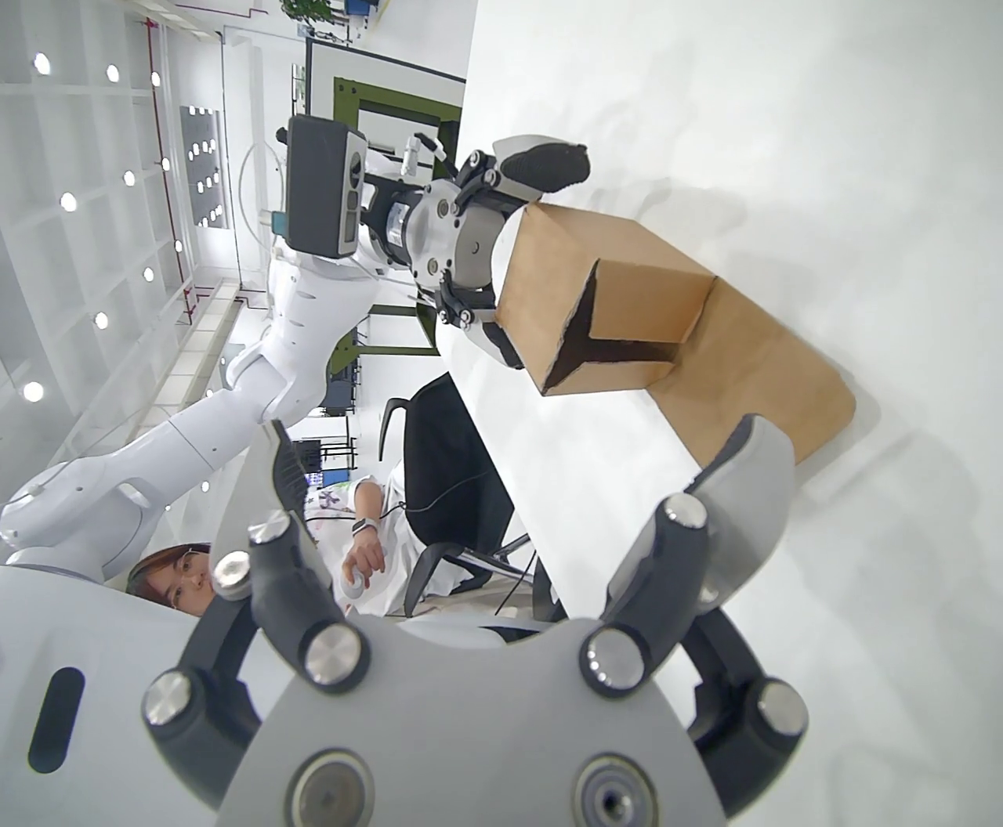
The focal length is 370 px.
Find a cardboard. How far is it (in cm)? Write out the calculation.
Location: (600, 305)
Endpoints: (507, 272), (847, 424)
Span in pixels = √((847 − 507)² + (424 − 272)²) = 372 px
Physical span ≈ 18.9 cm
Distance = focal length × physical span / span in pixels = 370 × 18.9 / 372 = 18.8 cm
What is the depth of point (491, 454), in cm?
49.6
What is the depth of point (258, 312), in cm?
514.7
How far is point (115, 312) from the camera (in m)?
3.945
